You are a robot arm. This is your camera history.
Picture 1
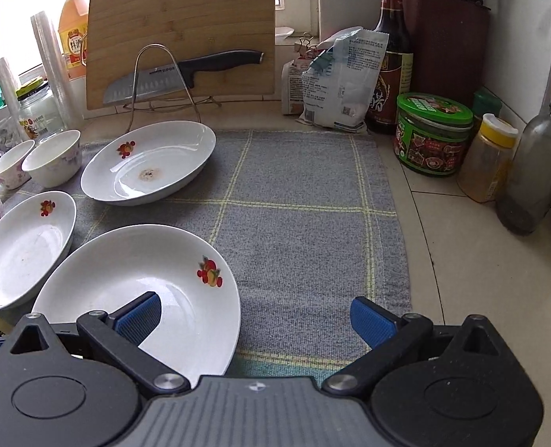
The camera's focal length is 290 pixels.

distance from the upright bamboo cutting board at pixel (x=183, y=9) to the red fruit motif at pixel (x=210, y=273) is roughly 16.1 inches
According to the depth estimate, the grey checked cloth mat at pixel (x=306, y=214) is 11.4 inches from the camera.
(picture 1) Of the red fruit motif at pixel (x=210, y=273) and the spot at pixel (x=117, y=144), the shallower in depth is the red fruit motif at pixel (x=210, y=273).
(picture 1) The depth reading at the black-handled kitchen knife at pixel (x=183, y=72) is 15.1 inches.
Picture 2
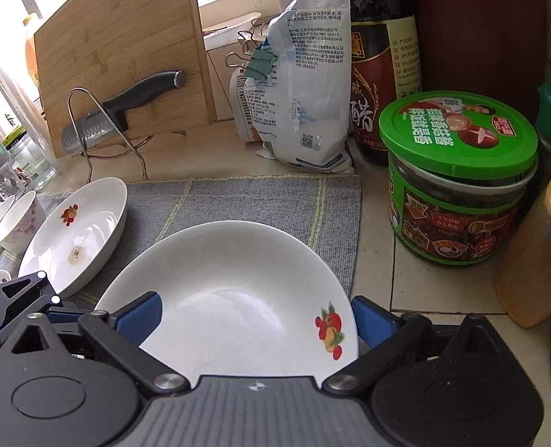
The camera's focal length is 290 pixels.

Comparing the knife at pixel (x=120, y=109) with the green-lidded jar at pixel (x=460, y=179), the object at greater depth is the knife.
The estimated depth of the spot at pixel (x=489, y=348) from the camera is 2.5 inches.
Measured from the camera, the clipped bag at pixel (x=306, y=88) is 8.2 inches away.
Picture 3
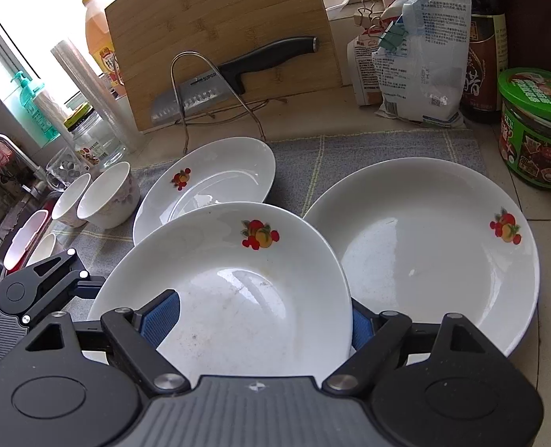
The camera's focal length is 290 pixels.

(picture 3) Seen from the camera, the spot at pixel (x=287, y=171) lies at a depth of 12.6 inches.
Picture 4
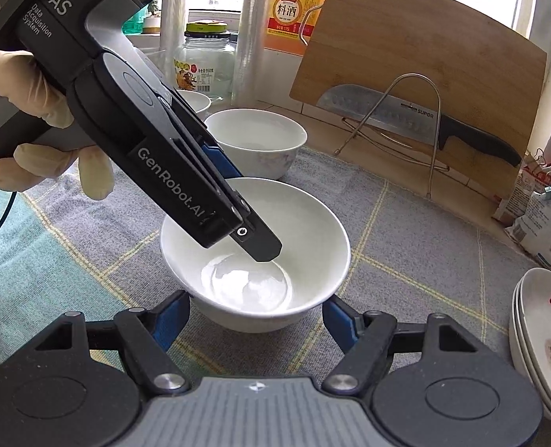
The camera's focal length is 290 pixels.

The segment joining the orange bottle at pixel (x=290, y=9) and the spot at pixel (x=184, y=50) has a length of 7.7 inches.
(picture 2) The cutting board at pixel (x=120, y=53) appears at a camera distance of 10.6 inches.
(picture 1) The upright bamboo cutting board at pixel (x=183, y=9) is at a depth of 13.9 inches.
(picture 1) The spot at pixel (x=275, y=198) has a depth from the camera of 12.2 inches.
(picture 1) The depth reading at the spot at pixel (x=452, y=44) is 11.3 inches.
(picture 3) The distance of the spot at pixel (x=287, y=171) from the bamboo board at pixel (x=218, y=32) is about 8.0 inches.
